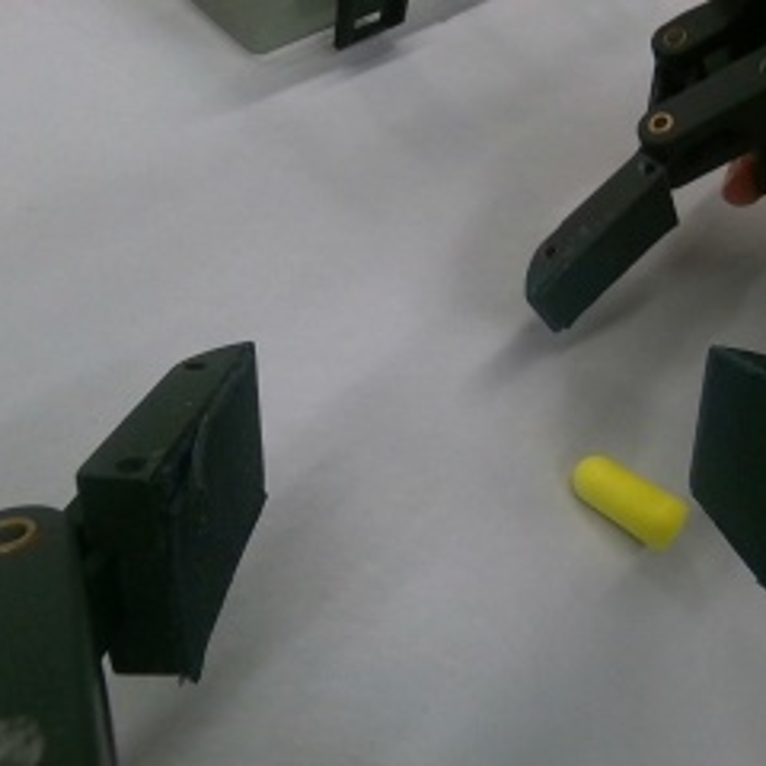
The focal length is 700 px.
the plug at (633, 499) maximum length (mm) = 26
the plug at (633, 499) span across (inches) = 0.4
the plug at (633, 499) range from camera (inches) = 6.0
